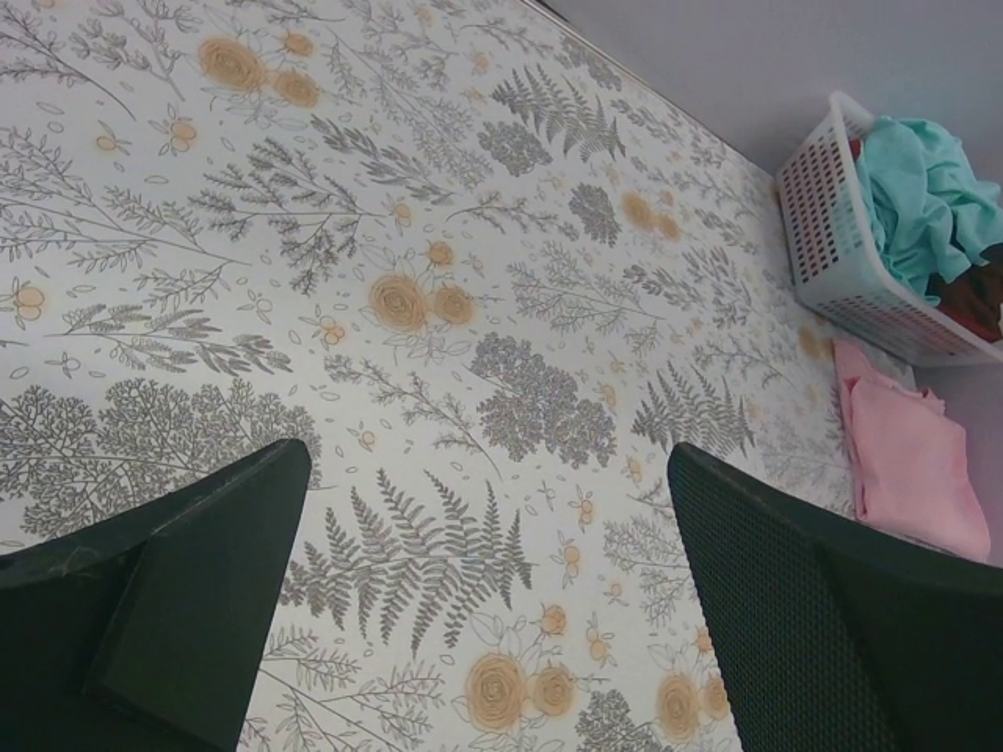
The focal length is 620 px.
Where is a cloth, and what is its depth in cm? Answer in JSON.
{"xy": [934, 215], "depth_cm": 59.9}
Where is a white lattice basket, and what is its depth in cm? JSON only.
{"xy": [843, 282], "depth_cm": 62.6}
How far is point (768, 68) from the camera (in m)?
0.672
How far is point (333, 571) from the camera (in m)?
0.316
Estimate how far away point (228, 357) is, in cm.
32.2
